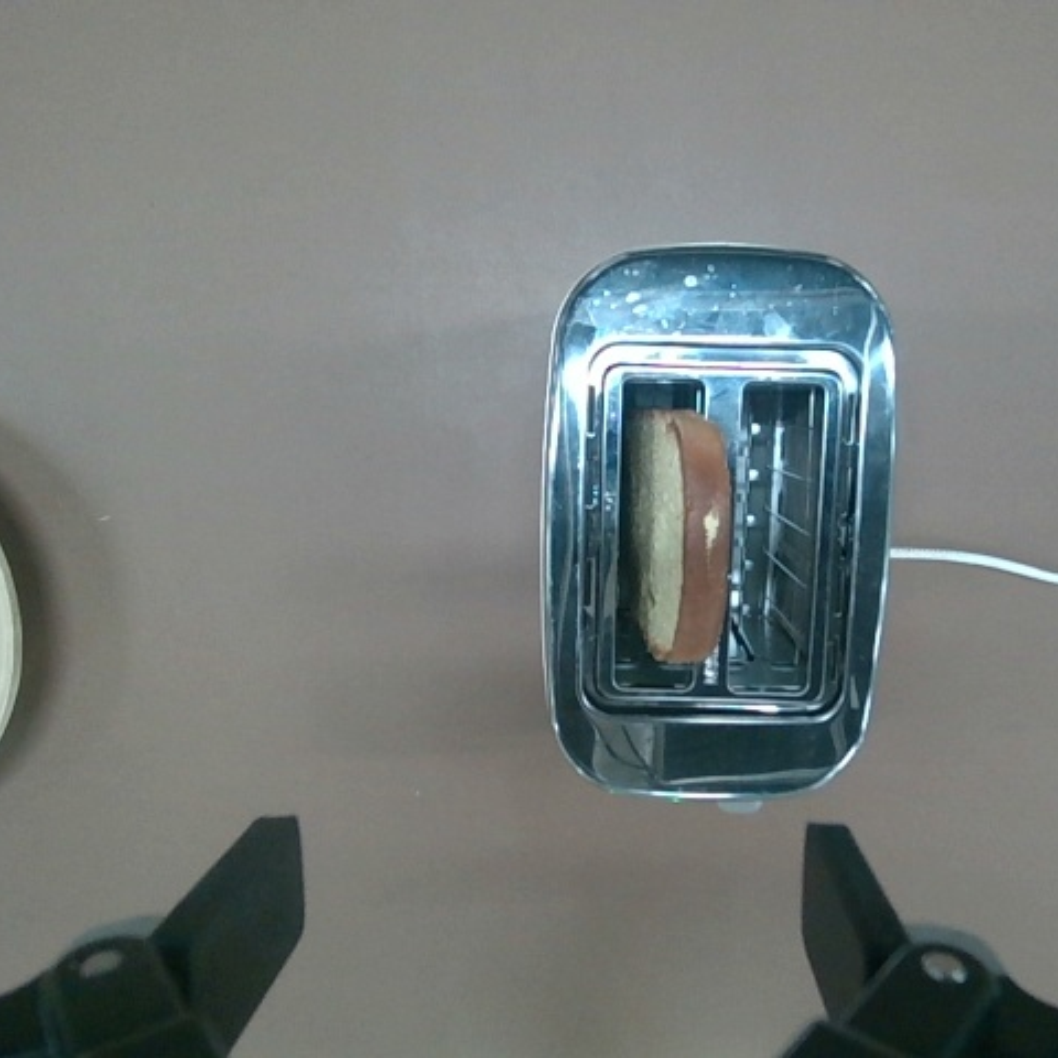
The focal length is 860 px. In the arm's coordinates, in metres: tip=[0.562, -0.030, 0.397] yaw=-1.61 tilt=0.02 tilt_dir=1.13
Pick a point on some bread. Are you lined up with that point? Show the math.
Bread: at (679, 474)
Where the gripper would land: (597, 613)
Gap right in the picture ≈ 0.035 m
Gap up in the picture ≈ 0.063 m
Picture right, in the arm's axes = (cos(yaw), sin(yaw)) = (cos(-1.61), sin(-1.61)) = (-0.039, -0.999)
Picture up, in the arm's axes = (-sin(yaw), cos(yaw)) = (0.999, -0.039)
Move = gap right × picture right + gap up × picture up = 0.035 × (-0.039, -0.999) + 0.063 × (0.999, -0.039) = (0.062, -0.037) m
Target = tip + move = (0.562, -0.030) + (0.062, -0.037) = (0.624, -0.067) m
Distance to move = √(0.062² + (-0.037)²) = 0.072 m
Lined up (within 0.02 m)? 0.072 ≥ 0.02, so no
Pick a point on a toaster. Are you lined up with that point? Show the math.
Toaster: at (761, 340)
Where the gripper would land: (597, 613)
Gap right in the picture ≈ 0.071 m
Gap up in the picture ≈ 0.118 m
Picture right, in the arm's axes = (cos(yaw), sin(yaw)) = (cos(-1.61), sin(-1.61)) = (-0.039, -0.999)
Picture up, in the arm's axes = (-sin(yaw), cos(yaw)) = (0.999, -0.039)
Move = gap right × picture right + gap up × picture up = 0.071 × (-0.039, -0.999) + 0.118 × (0.999, -0.039) = (0.115, -0.076) m
Target = tip + move = (0.562, -0.030) + (0.115, -0.076) = (0.677, -0.106) m
Distance to move = √(0.115² + (-0.076)²) = 0.138 m
Lined up (within 0.02 m)? 0.138 ≥ 0.02, so no
